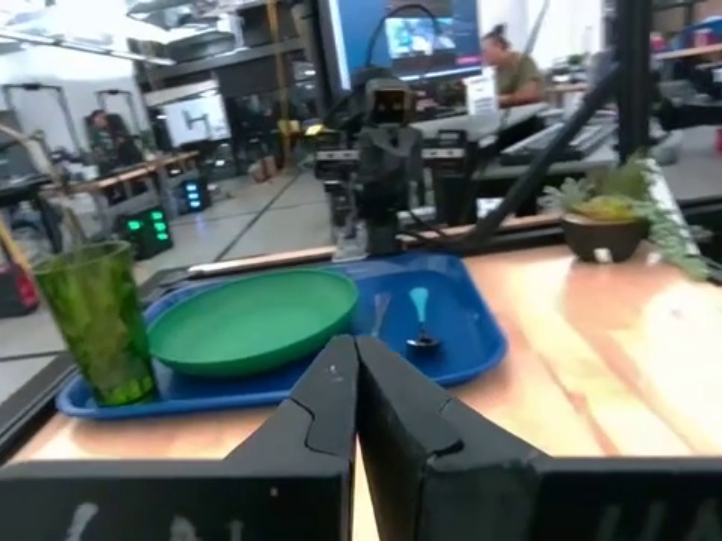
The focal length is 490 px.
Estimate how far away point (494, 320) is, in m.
0.472
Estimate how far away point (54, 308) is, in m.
0.440
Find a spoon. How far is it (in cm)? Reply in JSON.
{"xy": [424, 343], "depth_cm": 48.5}
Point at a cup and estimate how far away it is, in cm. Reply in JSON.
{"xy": [87, 284], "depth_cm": 43.6}
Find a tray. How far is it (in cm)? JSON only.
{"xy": [461, 323], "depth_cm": 53.1}
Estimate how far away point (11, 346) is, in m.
3.210
